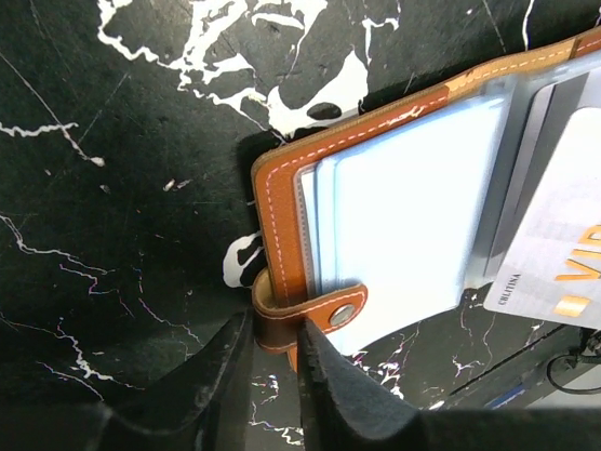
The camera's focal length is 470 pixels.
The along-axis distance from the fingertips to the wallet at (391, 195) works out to 1.9 centimeters.
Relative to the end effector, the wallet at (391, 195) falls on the right.
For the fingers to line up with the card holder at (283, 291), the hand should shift 0.3 centimeters to the right.
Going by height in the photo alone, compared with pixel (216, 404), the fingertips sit higher.
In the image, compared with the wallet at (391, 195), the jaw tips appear lower.
